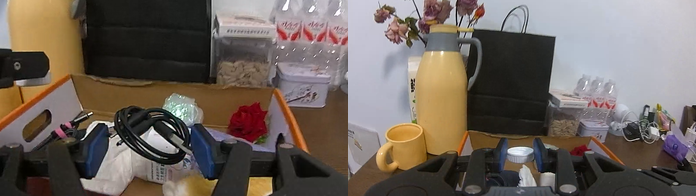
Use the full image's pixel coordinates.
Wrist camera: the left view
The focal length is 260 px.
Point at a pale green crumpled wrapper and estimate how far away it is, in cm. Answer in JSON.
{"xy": [179, 103], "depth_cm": 33.6}
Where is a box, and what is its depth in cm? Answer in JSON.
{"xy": [285, 112], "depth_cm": 27.8}
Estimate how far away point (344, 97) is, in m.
0.446
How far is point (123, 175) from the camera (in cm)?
26.4
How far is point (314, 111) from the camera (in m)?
0.404
